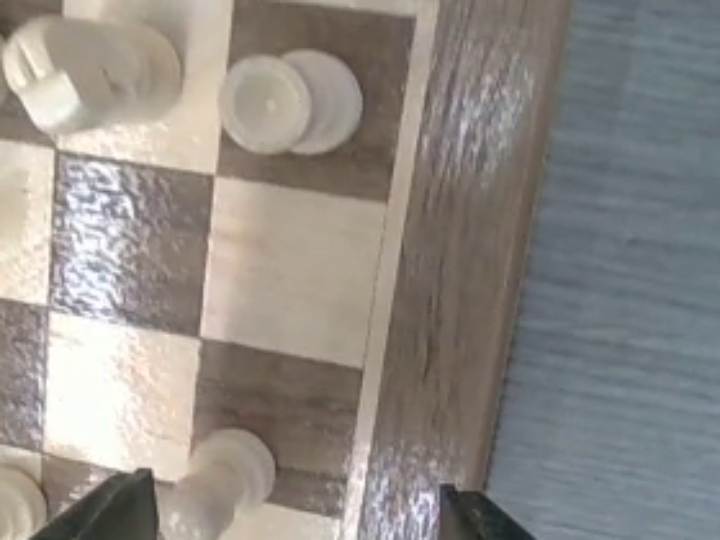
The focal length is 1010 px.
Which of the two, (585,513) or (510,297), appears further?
(585,513)

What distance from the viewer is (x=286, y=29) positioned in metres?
0.170

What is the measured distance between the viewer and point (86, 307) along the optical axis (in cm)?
18.6

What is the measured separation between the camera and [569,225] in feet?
0.628

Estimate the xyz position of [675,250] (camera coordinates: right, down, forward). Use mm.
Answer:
(57, -3, 189)

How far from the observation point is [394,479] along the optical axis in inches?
7.11

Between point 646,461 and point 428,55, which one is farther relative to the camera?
point 646,461

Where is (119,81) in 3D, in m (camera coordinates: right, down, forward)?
(-0.036, -0.028, 0.154)

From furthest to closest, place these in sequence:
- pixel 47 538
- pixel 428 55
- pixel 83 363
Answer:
pixel 83 363
pixel 428 55
pixel 47 538

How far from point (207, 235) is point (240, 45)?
0.033m

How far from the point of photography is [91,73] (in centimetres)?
14.6

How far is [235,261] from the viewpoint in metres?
0.179

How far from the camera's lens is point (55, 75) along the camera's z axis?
0.140 metres

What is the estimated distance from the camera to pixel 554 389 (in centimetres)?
19.8

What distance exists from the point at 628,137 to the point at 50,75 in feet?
0.335

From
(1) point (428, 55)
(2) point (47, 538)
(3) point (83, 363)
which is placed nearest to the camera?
(2) point (47, 538)

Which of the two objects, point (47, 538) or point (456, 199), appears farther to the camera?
point (456, 199)

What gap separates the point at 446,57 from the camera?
0.546 feet

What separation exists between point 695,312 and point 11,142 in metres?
0.129

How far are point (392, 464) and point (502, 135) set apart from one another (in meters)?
0.060

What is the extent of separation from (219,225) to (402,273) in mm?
33

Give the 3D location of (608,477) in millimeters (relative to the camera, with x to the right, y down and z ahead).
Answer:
(49, 41, 199)
